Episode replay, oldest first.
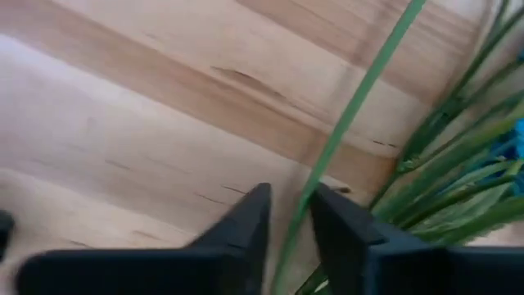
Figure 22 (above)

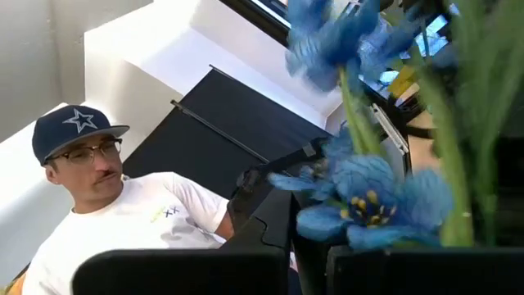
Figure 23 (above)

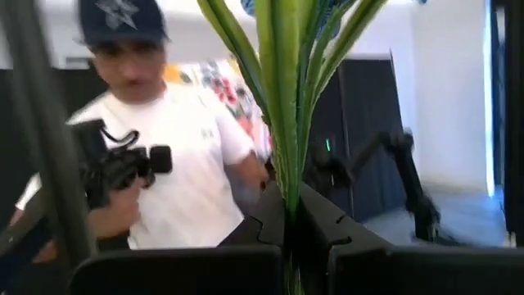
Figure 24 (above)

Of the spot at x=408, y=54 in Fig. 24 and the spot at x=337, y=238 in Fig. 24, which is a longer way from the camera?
Measured from the camera, the farther of the spot at x=408, y=54 in Fig. 24 and the spot at x=337, y=238 in Fig. 24 is the spot at x=408, y=54 in Fig. 24.
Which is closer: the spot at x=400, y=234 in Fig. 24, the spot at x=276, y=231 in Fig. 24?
Of the spot at x=276, y=231 in Fig. 24 and the spot at x=400, y=234 in Fig. 24, the one nearer the lens is the spot at x=276, y=231 in Fig. 24.
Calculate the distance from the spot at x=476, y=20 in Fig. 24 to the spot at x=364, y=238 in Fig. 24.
The segment joining the spot at x=476, y=20 in Fig. 24 and the spot at x=364, y=238 in Fig. 24 has a length of 3.763 m.
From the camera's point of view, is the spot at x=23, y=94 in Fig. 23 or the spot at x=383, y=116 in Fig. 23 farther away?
Of the spot at x=383, y=116 in Fig. 23 and the spot at x=23, y=94 in Fig. 23, the one farther from the camera is the spot at x=23, y=94 in Fig. 23.
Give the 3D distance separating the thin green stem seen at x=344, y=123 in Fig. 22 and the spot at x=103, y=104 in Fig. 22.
The vector from the thin green stem seen at x=344, y=123 in Fig. 22 to the spot at x=103, y=104 in Fig. 22 has a length of 0.097 m.
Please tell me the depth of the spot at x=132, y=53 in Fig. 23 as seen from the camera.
The range from the camera to the spot at x=132, y=53 in Fig. 23 is 2.757 m.
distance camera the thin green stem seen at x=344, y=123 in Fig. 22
From where the picture was taken, the thin green stem seen at x=344, y=123 in Fig. 22 is about 0.114 m away.
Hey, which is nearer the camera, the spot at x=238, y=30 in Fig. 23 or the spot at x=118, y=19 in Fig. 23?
In the comparison between the spot at x=238, y=30 in Fig. 23 and the spot at x=118, y=19 in Fig. 23, the closer to the camera is the spot at x=118, y=19 in Fig. 23.
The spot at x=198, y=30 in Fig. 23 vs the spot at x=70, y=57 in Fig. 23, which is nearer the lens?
Of the spot at x=198, y=30 in Fig. 23 and the spot at x=70, y=57 in Fig. 23, the one in front from the camera's view is the spot at x=70, y=57 in Fig. 23.
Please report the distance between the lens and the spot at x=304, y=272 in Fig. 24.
The camera is separated from the spot at x=304, y=272 in Fig. 24 by 0.084 m.
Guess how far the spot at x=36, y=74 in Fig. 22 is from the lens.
The spot at x=36, y=74 in Fig. 22 lies at roughly 0.097 m from the camera.
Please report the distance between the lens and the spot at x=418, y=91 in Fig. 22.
The range from the camera to the spot at x=418, y=91 in Fig. 22 is 0.116 m.
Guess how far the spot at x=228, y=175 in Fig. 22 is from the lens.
From the lens, the spot at x=228, y=175 in Fig. 22 is about 0.112 m away.
